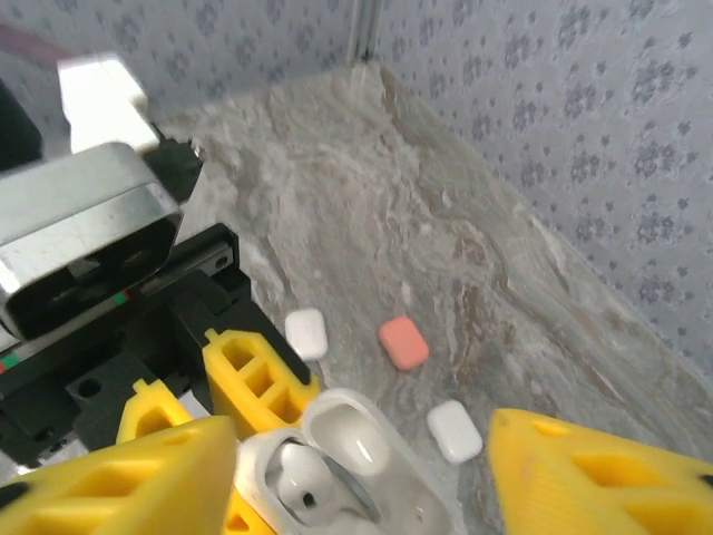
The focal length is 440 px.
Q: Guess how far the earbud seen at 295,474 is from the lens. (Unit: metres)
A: About 0.115 metres.
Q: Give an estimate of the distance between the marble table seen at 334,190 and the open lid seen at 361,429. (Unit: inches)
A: I get 20.6 inches.
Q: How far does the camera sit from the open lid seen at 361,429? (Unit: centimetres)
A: Estimated at 12.5 centimetres.
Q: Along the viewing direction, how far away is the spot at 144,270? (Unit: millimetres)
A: About 118 millimetres from the camera.
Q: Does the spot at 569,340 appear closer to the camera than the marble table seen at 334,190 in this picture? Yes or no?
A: yes
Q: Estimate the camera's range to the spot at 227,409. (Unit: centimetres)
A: Approximately 14.9 centimetres.
